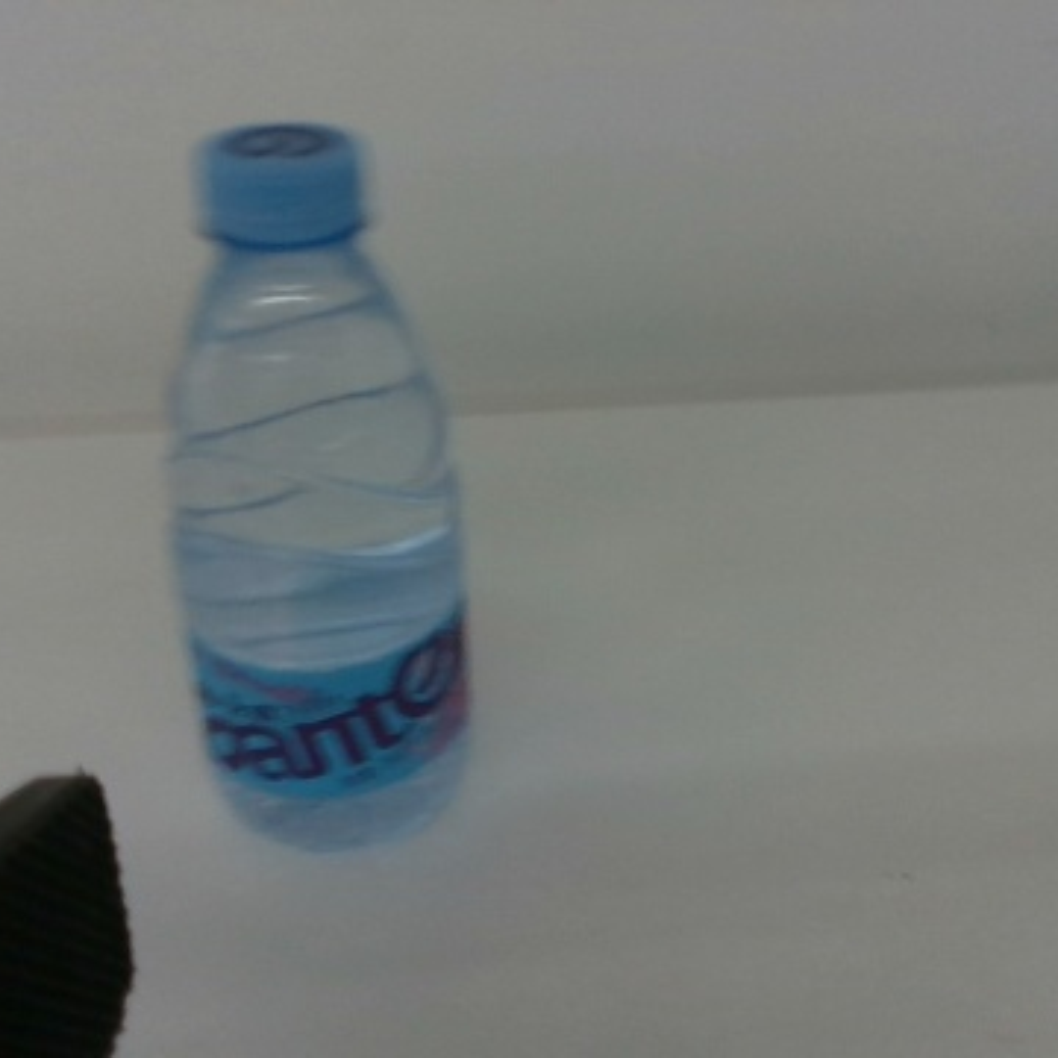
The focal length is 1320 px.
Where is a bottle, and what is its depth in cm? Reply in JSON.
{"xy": [307, 465], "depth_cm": 25.6}
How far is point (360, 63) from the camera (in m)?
0.493
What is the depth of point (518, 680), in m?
0.378
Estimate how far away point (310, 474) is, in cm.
25.7
